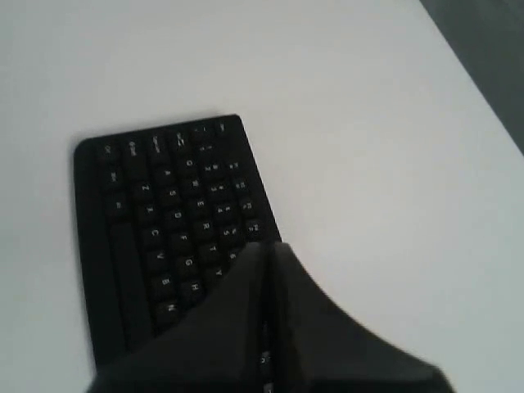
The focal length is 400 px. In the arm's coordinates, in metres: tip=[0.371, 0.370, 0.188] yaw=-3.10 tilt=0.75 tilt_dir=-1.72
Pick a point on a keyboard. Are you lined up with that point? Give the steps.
Keyboard: at (172, 200)
Going straight down, the gripper lands at: (211, 322)
Gap right in the image ≈ -0.036 m
Gap up in the image ≈ 0.088 m
Image right, in the arm's axes = (cos(yaw), sin(yaw)) = (cos(-3.10), sin(-3.10)) = (-0.999, -0.042)
Image up, in the arm's axes = (-sin(yaw), cos(yaw)) = (0.042, -0.999)
Move = gap right × image right + gap up × image up = -0.036 × (-0.999, -0.042) + 0.088 × (0.042, -0.999) = (0.040, -0.086) m
New position = tip + move = (0.371, 0.370) + (0.040, -0.086) = (0.411, 0.284) m
Length of the move = √(0.040² + (-0.086)²) = 0.095 m
Lined up (within 0.02 m)? 0.095 ≥ 0.02, so no
